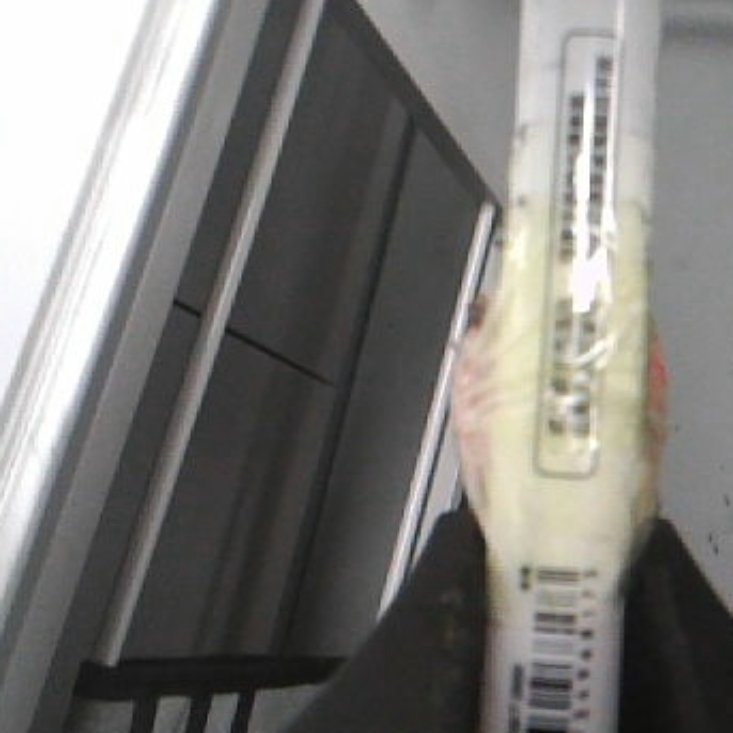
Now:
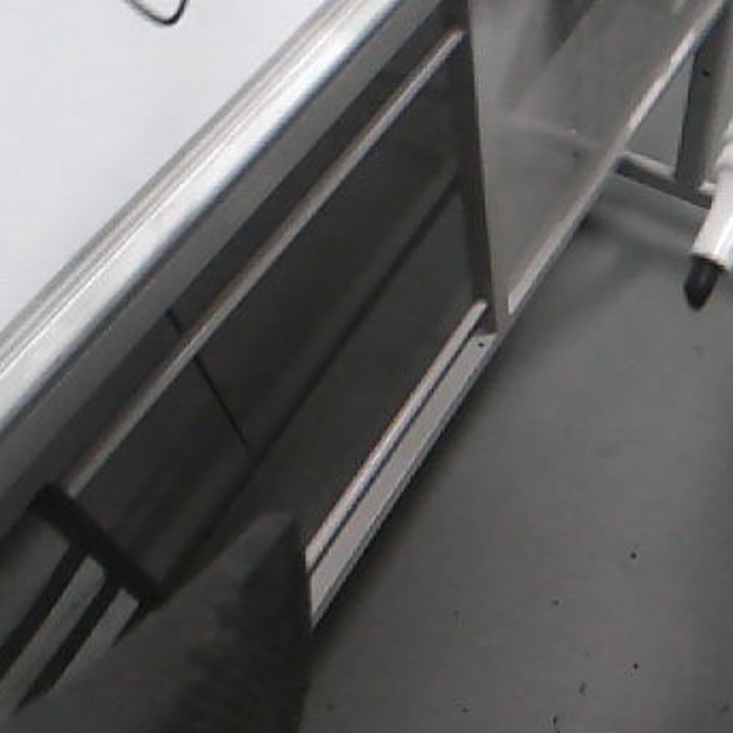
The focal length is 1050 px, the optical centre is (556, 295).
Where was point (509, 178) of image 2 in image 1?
[462, 79]
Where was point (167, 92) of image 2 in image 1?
out of view
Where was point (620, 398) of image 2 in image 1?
[676, 201]
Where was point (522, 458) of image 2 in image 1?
hidden
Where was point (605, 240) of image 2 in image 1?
hidden
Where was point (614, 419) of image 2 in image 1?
[676, 226]
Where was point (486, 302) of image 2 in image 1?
[491, 205]
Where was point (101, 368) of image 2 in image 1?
[59, 588]
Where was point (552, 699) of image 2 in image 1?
[700, 517]
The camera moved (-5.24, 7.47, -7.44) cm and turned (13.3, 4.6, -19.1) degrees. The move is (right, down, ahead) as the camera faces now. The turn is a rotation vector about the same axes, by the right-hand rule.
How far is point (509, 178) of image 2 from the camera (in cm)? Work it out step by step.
Same point in image 1: (462, 79)
Lens distortion: small
Corrected for the turn = (462, 79) rotated by (-13.3, -4.6, 19.1) degrees = (416, 288)
Shift in y = 288 - 178 = 110 px
Pixels from centre = 288 - 295 = -7 px
Depth = (focal length · move down - pixels from centre · move ahead) / shift = (1050 · 7.47 - (-7) · (-7.44)) / 110 = (7843.5 - 52.08) / 110 = 7791.42 / 110 = 70.8 cm
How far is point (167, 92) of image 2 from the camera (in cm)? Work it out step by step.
Same point in image 1: out of view, so can't triangulate
Estimated depth ≈ 34.5 cm
